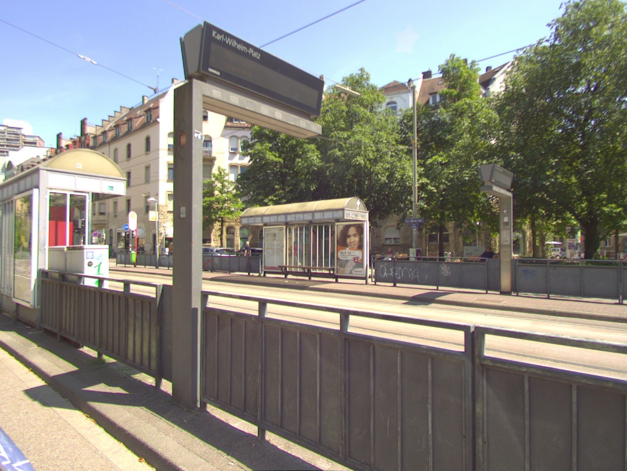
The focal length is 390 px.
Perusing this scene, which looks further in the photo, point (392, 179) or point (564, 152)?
point (392, 179)

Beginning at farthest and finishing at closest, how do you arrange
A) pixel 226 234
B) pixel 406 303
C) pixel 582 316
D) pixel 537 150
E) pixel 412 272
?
pixel 226 234 > pixel 537 150 > pixel 412 272 > pixel 406 303 > pixel 582 316

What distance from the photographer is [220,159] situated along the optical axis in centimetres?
4527

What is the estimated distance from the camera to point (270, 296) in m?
11.5

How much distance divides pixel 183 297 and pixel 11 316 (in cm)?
449

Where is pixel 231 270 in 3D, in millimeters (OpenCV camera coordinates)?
(-3906, 1602, 18291)

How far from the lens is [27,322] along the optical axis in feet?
21.0

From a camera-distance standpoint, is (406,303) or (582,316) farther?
(406,303)

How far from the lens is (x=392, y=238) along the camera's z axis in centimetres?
4370

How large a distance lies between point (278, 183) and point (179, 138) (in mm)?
26425

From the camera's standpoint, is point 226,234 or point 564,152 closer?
point 564,152

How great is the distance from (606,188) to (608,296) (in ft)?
33.5

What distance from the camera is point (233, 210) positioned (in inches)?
1796

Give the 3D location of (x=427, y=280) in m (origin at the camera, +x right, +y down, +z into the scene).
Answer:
(3.48, 1.34, 12.12)

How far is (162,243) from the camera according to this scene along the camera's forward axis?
4324cm

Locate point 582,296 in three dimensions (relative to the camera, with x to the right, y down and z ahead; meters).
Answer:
(6.42, 1.41, 9.61)

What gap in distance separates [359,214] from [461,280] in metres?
3.74

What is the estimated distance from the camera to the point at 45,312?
19.5 feet

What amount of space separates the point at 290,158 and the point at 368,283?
61.7ft

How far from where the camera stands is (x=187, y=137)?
330 centimetres

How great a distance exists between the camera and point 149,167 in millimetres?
44861

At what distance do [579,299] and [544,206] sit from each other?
9982 mm

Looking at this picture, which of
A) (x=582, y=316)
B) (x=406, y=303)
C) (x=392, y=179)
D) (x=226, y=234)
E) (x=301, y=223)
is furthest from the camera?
(x=226, y=234)
